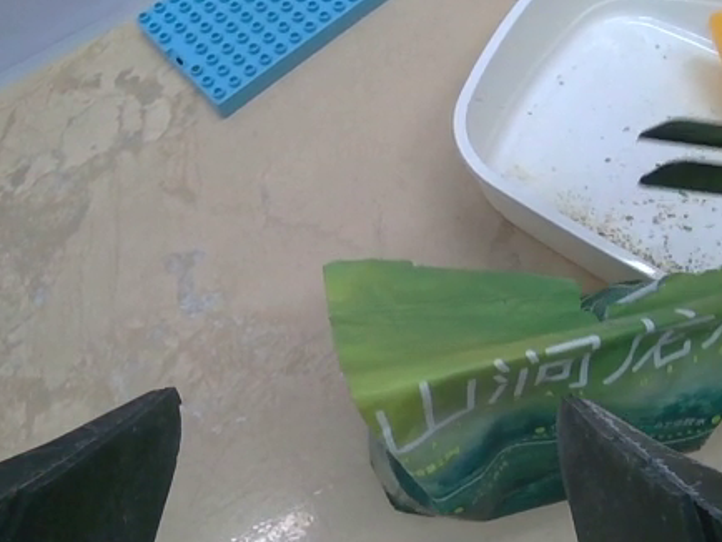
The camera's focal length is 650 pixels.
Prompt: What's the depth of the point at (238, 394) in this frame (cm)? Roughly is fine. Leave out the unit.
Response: 46

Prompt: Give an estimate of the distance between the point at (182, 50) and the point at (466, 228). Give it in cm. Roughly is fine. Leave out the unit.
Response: 29

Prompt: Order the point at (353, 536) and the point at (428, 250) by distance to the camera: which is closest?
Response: point at (353, 536)

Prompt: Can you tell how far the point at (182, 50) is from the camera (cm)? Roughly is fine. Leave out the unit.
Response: 56

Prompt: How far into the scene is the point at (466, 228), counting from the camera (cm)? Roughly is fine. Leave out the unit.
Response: 49

